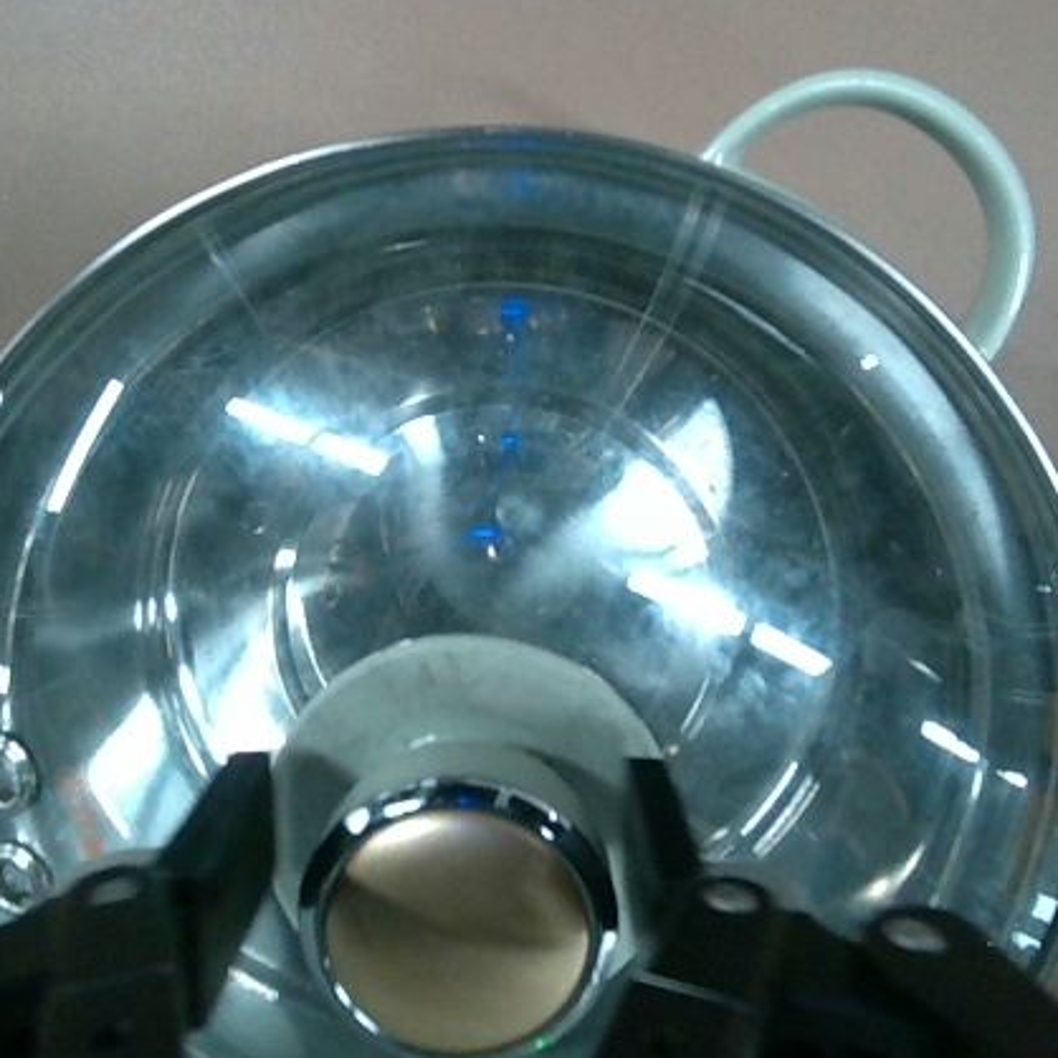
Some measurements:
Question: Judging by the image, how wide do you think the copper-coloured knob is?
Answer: 3.8 cm.

